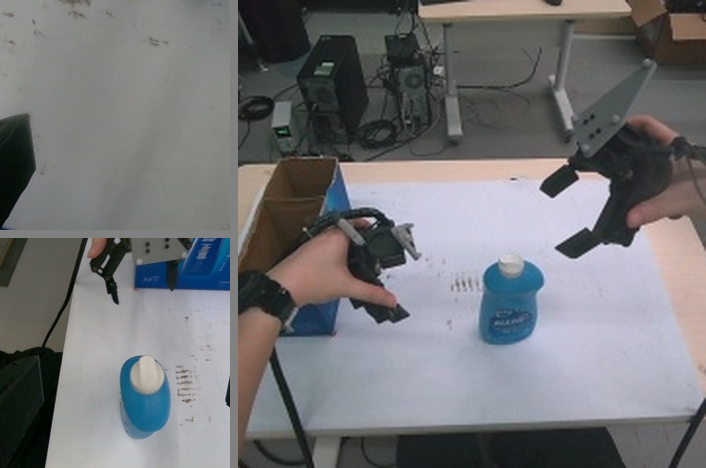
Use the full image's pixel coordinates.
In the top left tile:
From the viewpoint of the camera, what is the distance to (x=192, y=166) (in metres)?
0.21

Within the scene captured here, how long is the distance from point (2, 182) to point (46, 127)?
0.14 meters

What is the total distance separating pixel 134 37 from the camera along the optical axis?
0.691 ft

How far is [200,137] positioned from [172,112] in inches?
1.20

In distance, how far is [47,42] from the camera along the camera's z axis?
0.713 ft

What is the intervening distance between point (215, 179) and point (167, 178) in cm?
3.9

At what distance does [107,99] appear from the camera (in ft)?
0.70

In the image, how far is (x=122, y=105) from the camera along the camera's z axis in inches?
8.35

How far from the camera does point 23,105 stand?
22.0cm

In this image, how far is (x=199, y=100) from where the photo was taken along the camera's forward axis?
0.677ft

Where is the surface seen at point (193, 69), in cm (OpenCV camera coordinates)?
(6.4, -3.7, 20.7)

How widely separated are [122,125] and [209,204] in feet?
0.32

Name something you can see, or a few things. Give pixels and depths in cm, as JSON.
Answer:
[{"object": "sheet", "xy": [136, 93], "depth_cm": 21.1}]

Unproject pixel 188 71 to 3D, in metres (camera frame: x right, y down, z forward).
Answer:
(0.060, -0.035, 0.207)

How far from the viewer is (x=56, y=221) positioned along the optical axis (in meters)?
0.22
